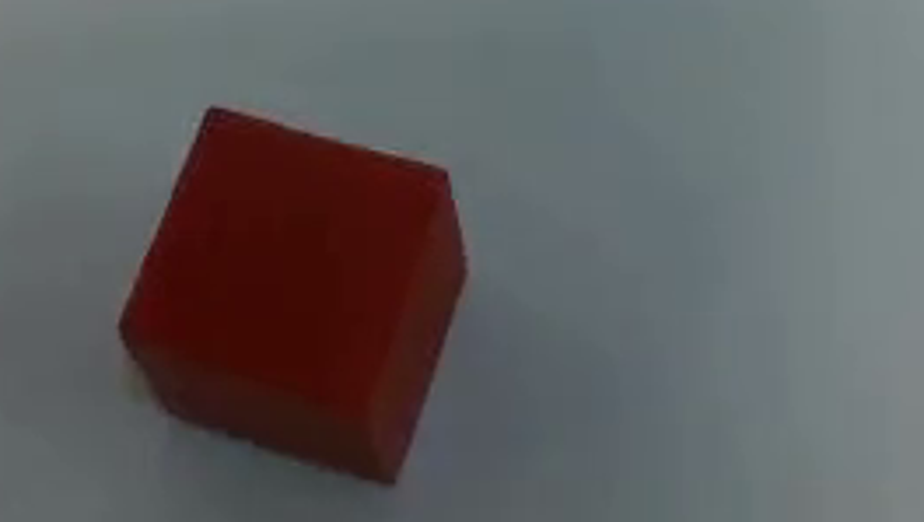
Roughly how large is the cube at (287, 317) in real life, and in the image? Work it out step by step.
True size ~ 6.3 cm
Edge pixels: (247, 439), (345, 143)
Size in the image = sqrt((345 - 247)**2 + (439 - 143)**2) = 312 px
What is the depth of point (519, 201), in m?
0.446
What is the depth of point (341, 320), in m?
0.387
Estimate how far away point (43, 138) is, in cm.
47.3
